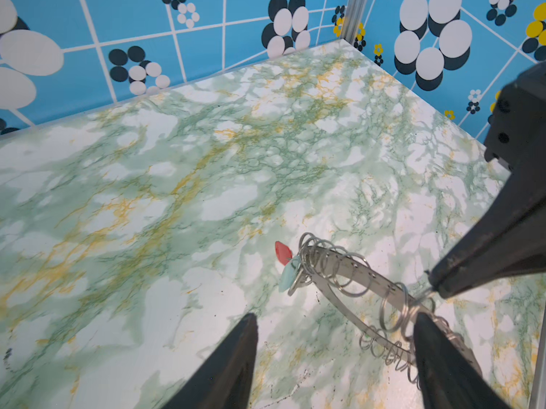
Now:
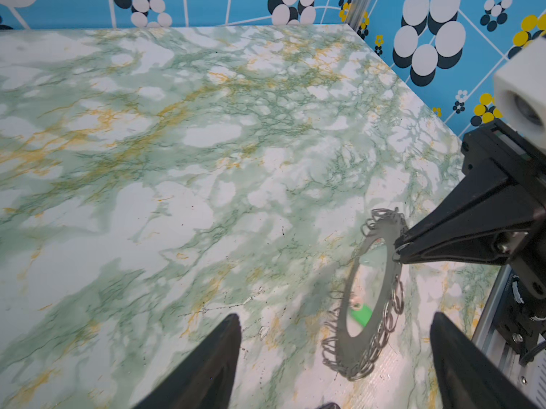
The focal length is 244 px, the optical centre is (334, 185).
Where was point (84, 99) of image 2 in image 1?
[98, 194]
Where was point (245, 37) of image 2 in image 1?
[245, 81]
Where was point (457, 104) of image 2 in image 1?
[471, 105]
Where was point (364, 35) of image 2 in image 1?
[361, 46]
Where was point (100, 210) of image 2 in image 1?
[131, 319]
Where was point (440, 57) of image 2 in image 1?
[447, 59]
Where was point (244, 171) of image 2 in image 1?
[268, 236]
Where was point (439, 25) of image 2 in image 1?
[441, 26]
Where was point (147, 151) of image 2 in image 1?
[168, 238]
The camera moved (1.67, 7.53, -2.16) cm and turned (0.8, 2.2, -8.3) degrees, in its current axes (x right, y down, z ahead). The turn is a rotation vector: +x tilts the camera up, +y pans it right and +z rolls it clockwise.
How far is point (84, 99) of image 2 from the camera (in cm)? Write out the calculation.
Same point in image 1: (98, 194)
Lens distortion: small, but non-square pixels can throw off triangulation
Depth by eye ≈ 31.8 cm
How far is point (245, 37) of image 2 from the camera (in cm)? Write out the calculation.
Same point in image 1: (245, 81)
Lens distortion: small, but non-square pixels can throw off triangulation
Depth by eye ≈ 52.2 cm
